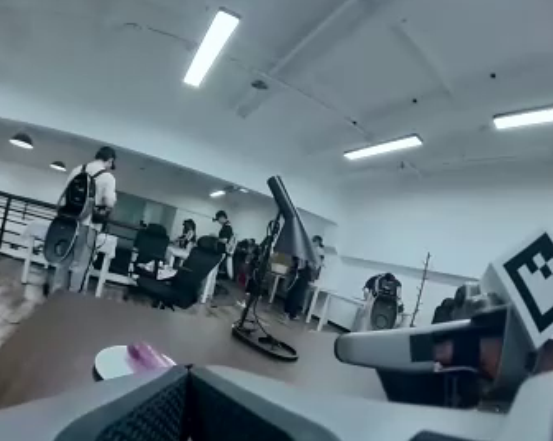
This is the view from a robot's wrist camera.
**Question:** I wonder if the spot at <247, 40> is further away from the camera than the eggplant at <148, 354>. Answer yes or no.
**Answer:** Yes.

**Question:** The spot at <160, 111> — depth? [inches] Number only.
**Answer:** 146.2

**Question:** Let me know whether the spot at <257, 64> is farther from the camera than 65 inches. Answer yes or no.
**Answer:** Yes.

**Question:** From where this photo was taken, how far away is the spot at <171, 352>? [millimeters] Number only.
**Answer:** 471

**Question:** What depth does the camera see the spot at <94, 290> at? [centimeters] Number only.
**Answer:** 246.4

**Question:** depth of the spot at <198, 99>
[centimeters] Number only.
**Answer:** 399.6

